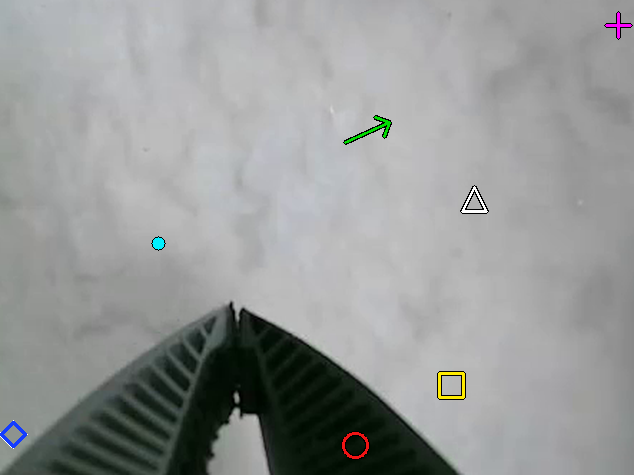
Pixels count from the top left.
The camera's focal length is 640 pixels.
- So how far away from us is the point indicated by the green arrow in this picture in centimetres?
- About 15.1 centimeters from the camera.
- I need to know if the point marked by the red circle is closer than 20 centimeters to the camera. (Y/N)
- Y
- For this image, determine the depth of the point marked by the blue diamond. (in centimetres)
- Estimated at 16.6 centimeters.
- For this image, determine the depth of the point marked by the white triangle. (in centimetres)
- The camera is 14.8 centimeters from the point marked by the white triangle.
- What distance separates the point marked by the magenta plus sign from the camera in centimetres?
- That's 14.3 centimeters.
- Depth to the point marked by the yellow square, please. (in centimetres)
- Approximately 15.0 centimeters.
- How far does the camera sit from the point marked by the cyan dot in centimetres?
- The depth is 15.9 centimeters.
